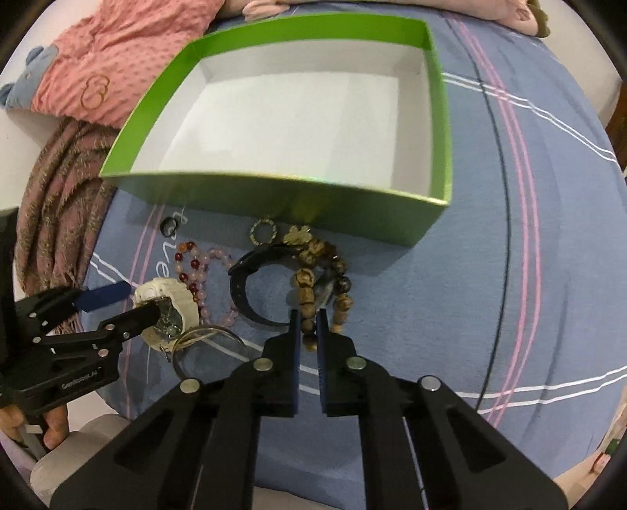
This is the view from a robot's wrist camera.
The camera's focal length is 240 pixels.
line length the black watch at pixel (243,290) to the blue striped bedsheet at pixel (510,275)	0.206 m
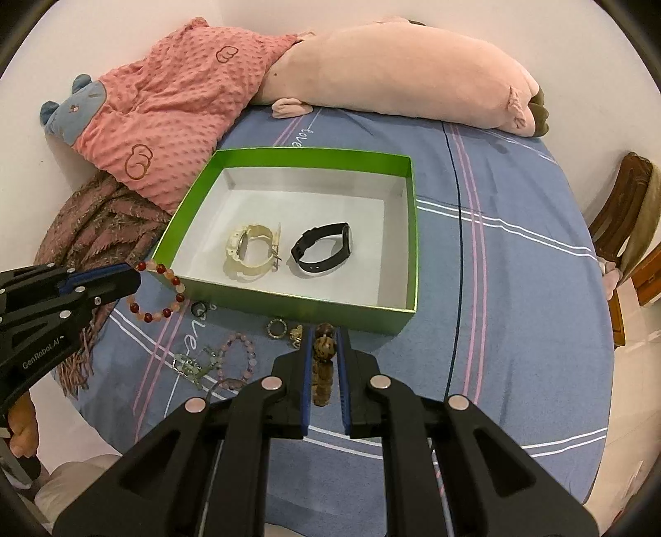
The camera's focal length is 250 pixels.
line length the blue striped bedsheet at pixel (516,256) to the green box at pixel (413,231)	0.188 m
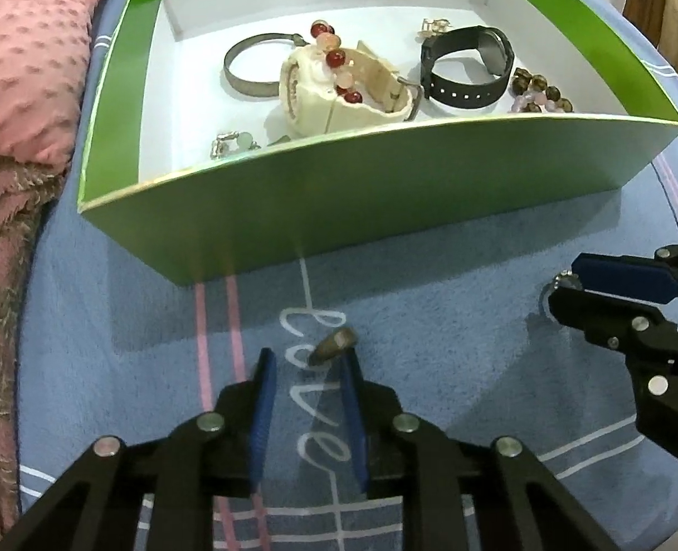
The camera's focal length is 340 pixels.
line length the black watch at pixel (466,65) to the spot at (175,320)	0.226 m
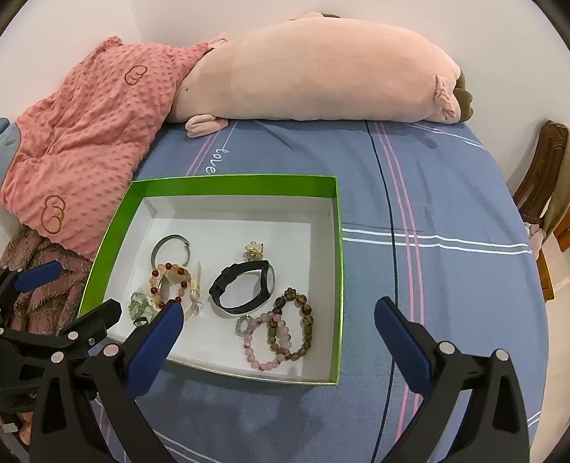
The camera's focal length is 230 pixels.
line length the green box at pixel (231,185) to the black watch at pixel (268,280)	0.118 m
